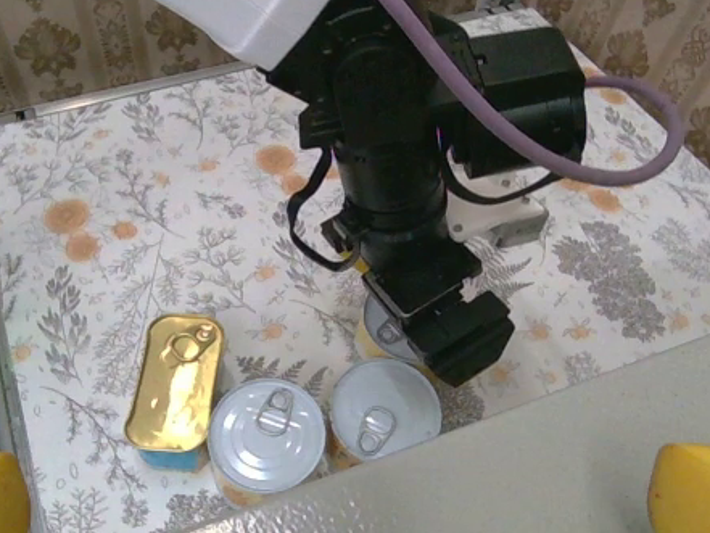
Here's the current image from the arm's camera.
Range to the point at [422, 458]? 107 millimetres, roughly.
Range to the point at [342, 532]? 98 millimetres, roughly.
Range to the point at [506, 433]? 112 millimetres, roughly.
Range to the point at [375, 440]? 410 millimetres, roughly.
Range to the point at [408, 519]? 101 millimetres, roughly.
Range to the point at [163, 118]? 643 millimetres, roughly.
